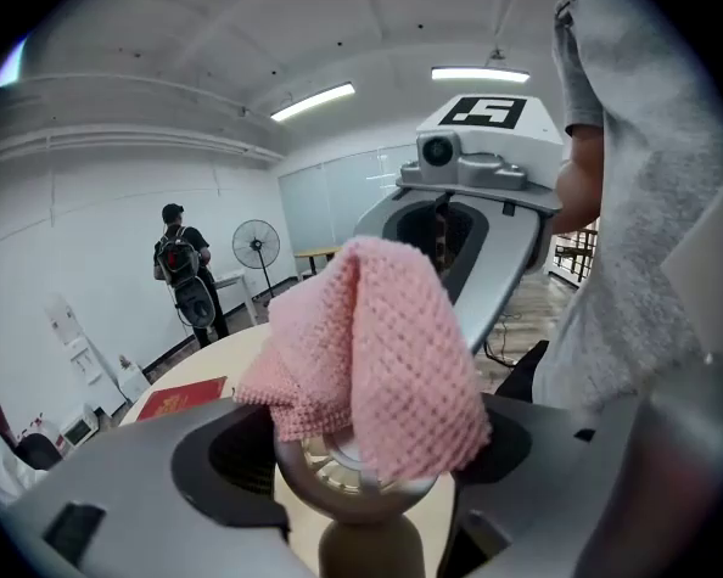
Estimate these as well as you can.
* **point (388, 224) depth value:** 0.1 m
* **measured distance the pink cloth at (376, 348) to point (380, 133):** 4.0 m
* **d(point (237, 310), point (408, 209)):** 3.5 m
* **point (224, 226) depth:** 2.6 m
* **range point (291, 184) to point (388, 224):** 4.4 m
